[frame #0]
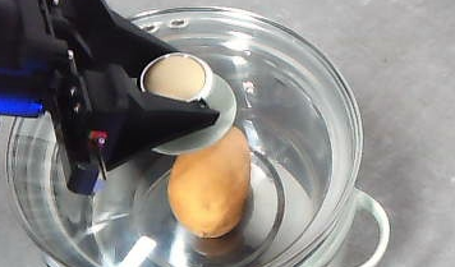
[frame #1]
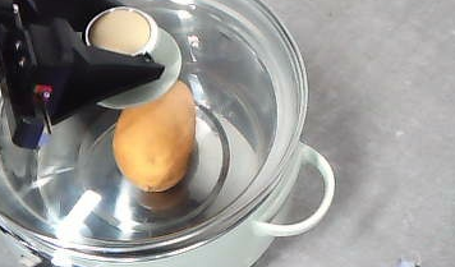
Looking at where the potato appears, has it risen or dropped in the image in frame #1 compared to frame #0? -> risen
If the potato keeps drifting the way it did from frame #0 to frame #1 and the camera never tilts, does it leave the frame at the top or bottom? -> top
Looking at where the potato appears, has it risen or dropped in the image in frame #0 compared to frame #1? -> dropped
